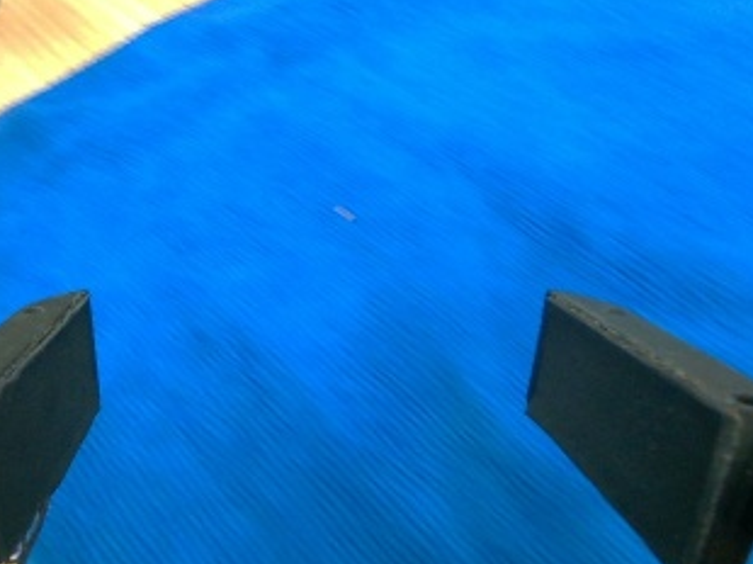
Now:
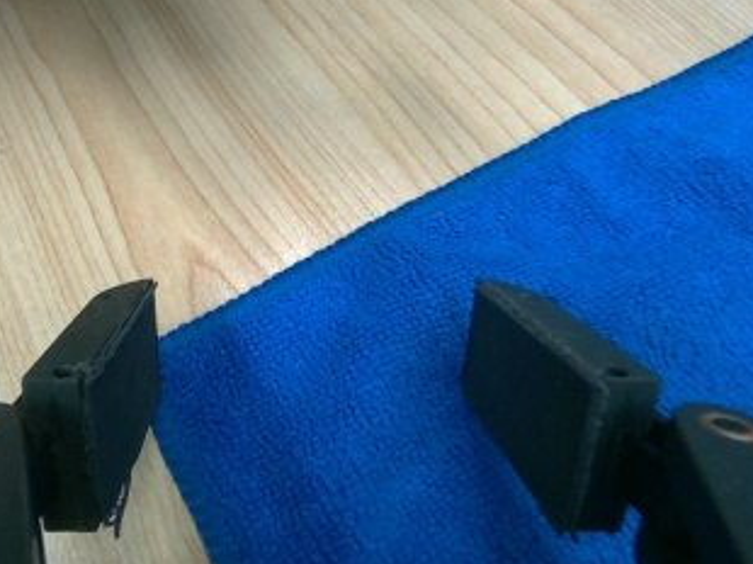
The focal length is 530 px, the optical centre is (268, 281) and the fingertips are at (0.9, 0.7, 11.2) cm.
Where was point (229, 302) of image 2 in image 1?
out of view
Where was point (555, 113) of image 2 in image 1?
[133, 20]
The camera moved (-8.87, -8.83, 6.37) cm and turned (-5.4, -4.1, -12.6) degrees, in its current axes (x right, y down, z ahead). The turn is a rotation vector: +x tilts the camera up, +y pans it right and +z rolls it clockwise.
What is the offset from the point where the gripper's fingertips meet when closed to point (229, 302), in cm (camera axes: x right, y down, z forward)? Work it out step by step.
In image 1: out of view, so can't triangulate
Estimated depth ~ 11.8 cm
Right of the camera = (x - centre x) * depth / focal length = (229 - 268) * 11.8 / 530 = -0.9 cm
Down from the camera = (y - centre y) * depth / focal length = (302 - 281) * 11.8 / 530 = 0.5 cm
From the fingertips = (right, down, depth) - fingertips = (-0.9, 0.5, 11.8) - (0.9, 0.7, 11.2) = (-1.8, -0.2, 0.6) cm
Is that point where the fingertips would close? maybe
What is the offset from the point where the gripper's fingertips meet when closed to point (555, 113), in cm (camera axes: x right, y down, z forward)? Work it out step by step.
In image 1: (133, 20)
Lens distortion: small
With the camera's turn undone = (133, 20) rotated by (5.4, 4.1, 12.6) degrees = (234, -62)
Disparity in x = 234 - 555 = -321 px
Pixels from centre = 234 - 268 = -34 px
Depth = (focal length * move right - pixels from centre * move ahead) / disparity = (530 * (-8.87) - (-34) * 6.37) / (-321) = (-4701.1 - (-216.58)) / (-321) = -4484.52 / (-321) = 14.0 cm
Right of the camera = (x - centre x) * depth / focal length = (555 - 268) * 14.0 / 530 = 7.6 cm
Down from the camera = (y - centre y) * depth / focal length = (113 - 281) * 14.0 / 530 = -4.4 cm
From the fingertips = (right, down, depth) - fingertips = (7.6, -4.4, 14.0) - (0.9, 0.7, 11.2) = (6.7, -5.1, 2.8) cm
Is that point where the fingertips would close? no
